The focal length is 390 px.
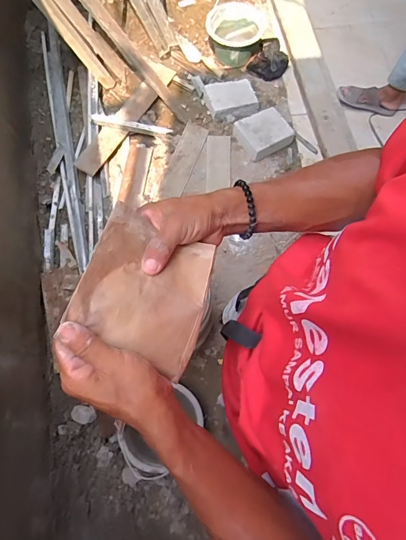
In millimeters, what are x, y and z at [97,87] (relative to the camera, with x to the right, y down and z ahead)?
(-436, -752, 1621)

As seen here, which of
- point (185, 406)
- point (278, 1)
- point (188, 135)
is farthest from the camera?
point (278, 1)

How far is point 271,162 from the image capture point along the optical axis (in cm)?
156.4

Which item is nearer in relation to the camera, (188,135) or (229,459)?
(229,459)

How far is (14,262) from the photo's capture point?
4.089 ft

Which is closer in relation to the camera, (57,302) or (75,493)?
(75,493)

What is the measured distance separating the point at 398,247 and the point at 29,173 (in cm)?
156.1

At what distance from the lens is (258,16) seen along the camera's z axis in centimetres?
171.8

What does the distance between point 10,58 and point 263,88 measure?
1.041 m

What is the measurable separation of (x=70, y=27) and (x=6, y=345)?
1.147m

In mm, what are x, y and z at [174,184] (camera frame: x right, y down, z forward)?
(-110, -333, 1528)

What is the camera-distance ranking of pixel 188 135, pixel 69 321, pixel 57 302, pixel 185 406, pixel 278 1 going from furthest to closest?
pixel 278 1 → pixel 188 135 → pixel 57 302 → pixel 185 406 → pixel 69 321

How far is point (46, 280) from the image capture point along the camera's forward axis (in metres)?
1.411

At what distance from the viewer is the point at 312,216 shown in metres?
0.449

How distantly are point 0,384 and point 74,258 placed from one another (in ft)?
1.710

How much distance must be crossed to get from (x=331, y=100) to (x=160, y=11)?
0.771m

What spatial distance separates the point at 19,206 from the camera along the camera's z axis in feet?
4.589

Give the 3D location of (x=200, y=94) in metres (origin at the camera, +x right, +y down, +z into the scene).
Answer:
(-0.012, -0.750, 1.680)

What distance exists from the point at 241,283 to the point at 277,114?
2.310ft

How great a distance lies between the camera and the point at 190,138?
156.6 cm

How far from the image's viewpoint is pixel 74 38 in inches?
57.53

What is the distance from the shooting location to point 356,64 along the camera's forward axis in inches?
64.95

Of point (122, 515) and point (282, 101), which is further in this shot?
point (282, 101)
